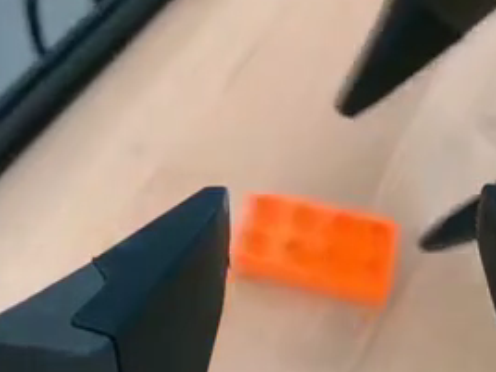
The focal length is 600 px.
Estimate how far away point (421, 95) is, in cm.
31.5
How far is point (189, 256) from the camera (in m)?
0.082
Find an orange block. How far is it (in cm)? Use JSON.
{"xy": [321, 248], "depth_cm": 24.6}
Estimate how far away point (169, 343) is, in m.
0.075
